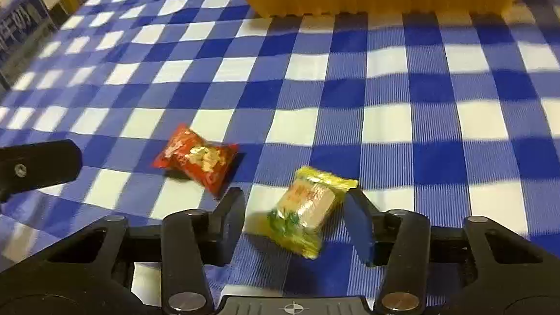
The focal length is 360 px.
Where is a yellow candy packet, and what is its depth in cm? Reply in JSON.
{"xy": [295, 221], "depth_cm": 15.0}
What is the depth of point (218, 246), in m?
0.090
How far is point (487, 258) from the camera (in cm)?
6.6
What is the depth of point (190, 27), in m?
0.327
